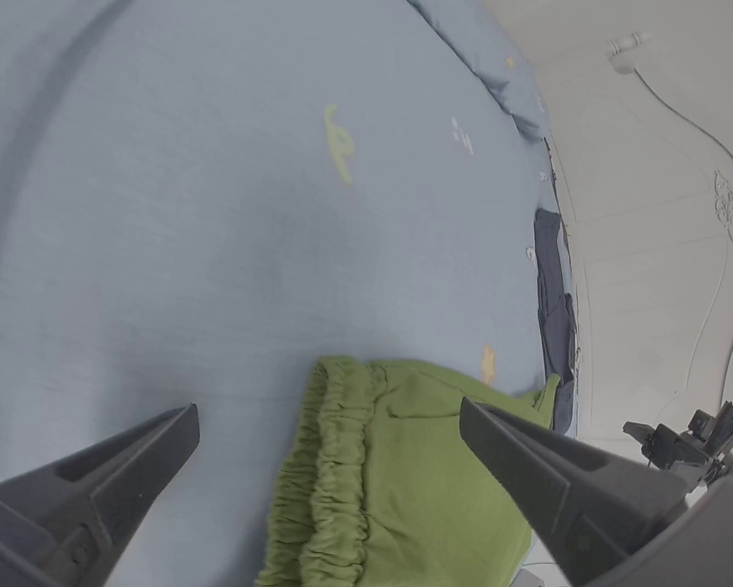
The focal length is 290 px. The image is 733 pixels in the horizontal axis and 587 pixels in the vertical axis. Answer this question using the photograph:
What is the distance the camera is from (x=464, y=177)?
0.886 ft

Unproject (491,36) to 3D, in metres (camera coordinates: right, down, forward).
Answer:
(0.250, -0.464, 0.390)

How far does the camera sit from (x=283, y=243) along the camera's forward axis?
11.9 centimetres

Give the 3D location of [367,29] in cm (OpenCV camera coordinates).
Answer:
(0.8, -23.2, 19.3)

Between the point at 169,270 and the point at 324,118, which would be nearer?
the point at 169,270

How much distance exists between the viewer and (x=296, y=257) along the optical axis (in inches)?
4.84

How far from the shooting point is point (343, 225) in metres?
0.145

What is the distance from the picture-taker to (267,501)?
101mm

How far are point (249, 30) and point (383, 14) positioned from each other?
0.669ft

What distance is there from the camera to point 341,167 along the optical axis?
149mm

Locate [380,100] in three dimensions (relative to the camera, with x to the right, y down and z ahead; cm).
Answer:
(1.4, -14.3, 18.6)

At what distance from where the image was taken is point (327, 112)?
0.479 ft

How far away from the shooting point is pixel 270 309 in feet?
0.366

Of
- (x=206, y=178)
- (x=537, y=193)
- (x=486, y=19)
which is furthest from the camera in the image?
(x=537, y=193)

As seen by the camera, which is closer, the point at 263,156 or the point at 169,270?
the point at 169,270

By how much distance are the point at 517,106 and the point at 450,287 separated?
22.08 inches

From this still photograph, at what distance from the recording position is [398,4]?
0.258 meters

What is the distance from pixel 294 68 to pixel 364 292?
135mm

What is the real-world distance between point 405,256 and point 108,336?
0.517ft

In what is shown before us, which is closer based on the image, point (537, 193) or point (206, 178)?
point (206, 178)

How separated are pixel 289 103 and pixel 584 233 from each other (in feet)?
3.261

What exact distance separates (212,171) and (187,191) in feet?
0.045

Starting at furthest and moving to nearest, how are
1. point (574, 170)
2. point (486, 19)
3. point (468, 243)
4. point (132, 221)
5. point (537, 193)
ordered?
point (574, 170)
point (537, 193)
point (486, 19)
point (468, 243)
point (132, 221)
